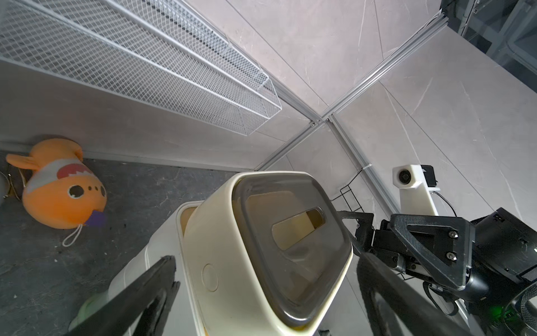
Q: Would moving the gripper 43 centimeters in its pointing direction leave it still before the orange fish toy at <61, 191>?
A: No.
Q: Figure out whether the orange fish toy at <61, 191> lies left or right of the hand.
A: left
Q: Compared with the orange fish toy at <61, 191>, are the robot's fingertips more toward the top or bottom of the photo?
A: Bottom.
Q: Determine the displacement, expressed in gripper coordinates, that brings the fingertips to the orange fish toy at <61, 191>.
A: Left by 36.2 centimeters, down by 10.7 centimeters, forward by 20.9 centimeters.
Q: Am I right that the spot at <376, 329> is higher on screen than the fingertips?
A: No.
